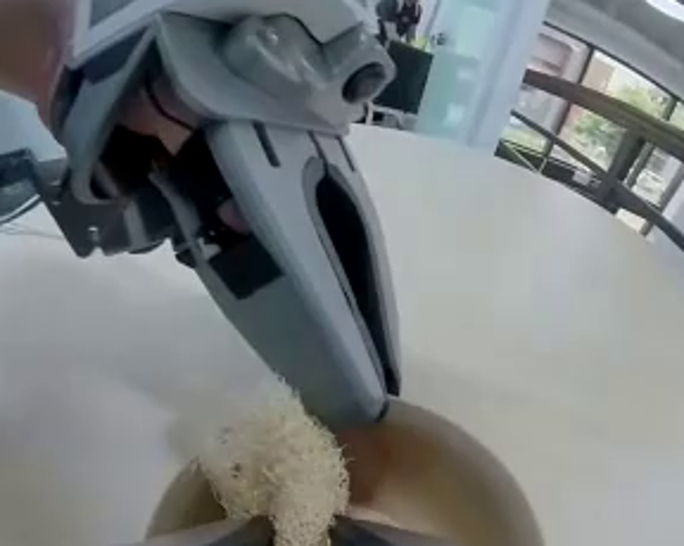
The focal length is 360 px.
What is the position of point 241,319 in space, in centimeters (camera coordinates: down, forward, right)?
(1.3, 10.3, -3.0)

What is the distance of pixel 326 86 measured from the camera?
0.11 metres

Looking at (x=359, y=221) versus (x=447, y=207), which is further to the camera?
(x=447, y=207)

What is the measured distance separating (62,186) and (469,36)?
201.7cm

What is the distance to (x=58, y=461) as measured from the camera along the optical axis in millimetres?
129

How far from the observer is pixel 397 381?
13.1cm

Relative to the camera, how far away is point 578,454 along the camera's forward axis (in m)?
0.18

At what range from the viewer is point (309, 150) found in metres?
0.12

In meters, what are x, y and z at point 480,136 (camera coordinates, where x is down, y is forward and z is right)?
(-0.630, 1.580, 0.630)

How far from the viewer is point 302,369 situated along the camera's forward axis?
0.349 ft

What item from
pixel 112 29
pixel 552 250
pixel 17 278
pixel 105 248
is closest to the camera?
pixel 112 29

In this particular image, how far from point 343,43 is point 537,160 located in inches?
199.44

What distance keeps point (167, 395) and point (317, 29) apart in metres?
0.18

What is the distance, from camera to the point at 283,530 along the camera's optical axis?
0.09m

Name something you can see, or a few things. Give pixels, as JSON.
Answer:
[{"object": "bowl", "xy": [457, 478]}]

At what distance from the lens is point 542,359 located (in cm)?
24.6

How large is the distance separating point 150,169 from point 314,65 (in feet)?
0.20

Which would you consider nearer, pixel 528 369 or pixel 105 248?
pixel 105 248
